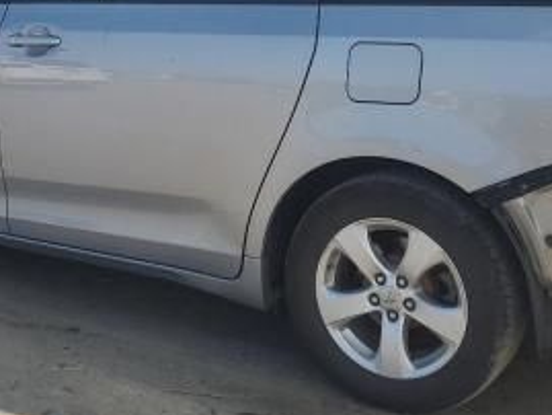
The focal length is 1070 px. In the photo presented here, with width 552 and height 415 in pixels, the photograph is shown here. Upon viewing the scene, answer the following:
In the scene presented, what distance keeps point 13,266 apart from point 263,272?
169 centimetres

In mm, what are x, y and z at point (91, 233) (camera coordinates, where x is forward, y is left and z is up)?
(4071, 701, -95)

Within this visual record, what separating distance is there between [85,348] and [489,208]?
5.53 ft

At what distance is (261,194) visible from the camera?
3618mm

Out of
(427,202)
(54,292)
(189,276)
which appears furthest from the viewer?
(54,292)

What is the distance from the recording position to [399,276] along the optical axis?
343 cm

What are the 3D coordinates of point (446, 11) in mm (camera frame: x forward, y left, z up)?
(3281, -527, 606)

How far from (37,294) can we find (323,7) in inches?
75.5

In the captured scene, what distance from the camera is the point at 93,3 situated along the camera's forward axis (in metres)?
3.96

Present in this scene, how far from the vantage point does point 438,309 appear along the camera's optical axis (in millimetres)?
3388

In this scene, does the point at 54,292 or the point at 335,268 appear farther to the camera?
the point at 54,292

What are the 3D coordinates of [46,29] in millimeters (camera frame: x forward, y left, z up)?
(3996, 870, 670)

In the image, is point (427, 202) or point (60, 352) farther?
point (60, 352)

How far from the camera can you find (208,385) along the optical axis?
3803mm

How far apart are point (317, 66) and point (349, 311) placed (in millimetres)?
807

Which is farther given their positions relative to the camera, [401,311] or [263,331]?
[263,331]

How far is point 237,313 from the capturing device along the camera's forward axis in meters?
4.46

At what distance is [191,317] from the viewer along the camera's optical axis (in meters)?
4.41

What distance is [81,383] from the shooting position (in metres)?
3.79

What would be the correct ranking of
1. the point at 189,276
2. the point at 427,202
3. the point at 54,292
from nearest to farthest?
1. the point at 427,202
2. the point at 189,276
3. the point at 54,292

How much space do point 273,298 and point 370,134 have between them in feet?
2.53

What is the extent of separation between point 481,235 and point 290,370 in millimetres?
1004

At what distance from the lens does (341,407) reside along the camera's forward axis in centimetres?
364
